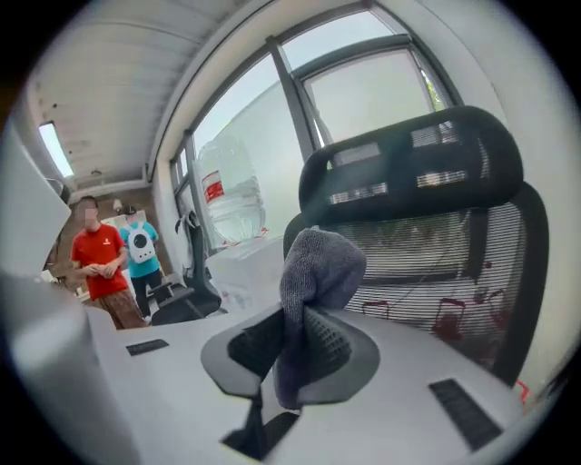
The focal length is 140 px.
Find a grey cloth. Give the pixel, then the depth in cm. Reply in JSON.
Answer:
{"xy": [318, 264], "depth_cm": 9.8}

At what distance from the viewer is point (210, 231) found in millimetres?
1777

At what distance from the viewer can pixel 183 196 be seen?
2.088 meters

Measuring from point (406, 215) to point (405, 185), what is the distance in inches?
2.03

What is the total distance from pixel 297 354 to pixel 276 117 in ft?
4.336

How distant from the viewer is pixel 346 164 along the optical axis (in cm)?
24.3

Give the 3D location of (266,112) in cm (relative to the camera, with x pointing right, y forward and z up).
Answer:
(-22.8, 93.1, 103.6)

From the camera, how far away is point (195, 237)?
3.227ft

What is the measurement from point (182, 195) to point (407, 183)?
3007mm

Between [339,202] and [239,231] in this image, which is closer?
[339,202]

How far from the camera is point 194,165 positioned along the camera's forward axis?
5.429ft

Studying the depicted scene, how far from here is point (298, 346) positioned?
93 millimetres

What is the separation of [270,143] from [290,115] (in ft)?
0.872

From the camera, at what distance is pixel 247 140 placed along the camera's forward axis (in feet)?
3.612

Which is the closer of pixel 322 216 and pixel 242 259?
pixel 322 216

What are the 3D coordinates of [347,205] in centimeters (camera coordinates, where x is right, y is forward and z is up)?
(10.6, 25.7, 5.6)

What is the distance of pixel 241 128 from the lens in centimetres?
110.3

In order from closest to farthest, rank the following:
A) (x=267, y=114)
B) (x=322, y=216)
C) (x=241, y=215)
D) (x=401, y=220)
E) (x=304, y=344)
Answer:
(x=304, y=344), (x=401, y=220), (x=322, y=216), (x=241, y=215), (x=267, y=114)
